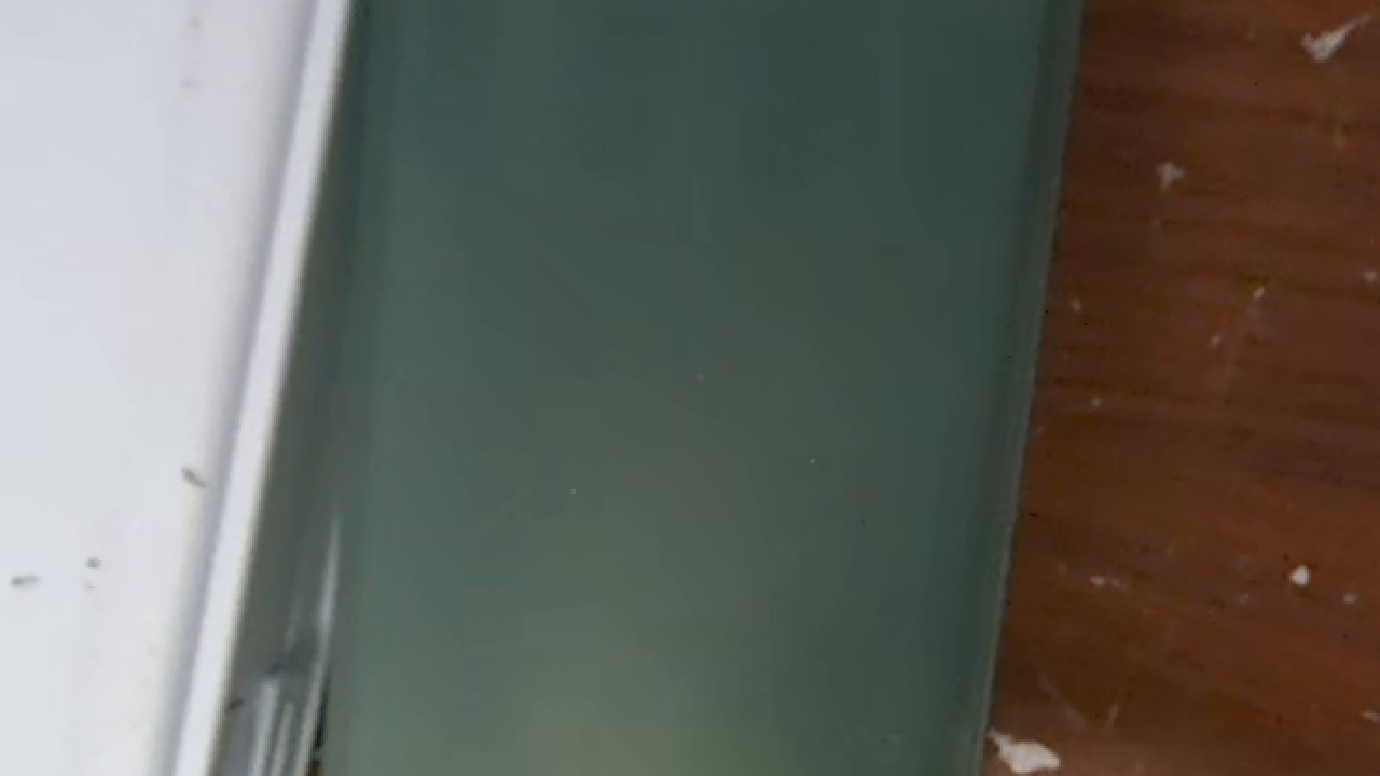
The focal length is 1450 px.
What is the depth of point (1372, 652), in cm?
15.8
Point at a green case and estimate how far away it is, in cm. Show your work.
Location: (719, 37)
Endpoints: (341, 577), (992, 653)
Apparent size = √((992 − 341)² + (653 − 577)²) = 655 px
Actual size ≈ 6.9 cm
Depth = focal length × actual size ÷ apparent size = 1450 × 6.9 ÷ 655 = 15.3 cm
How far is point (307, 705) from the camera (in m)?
0.174
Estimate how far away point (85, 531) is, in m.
0.158
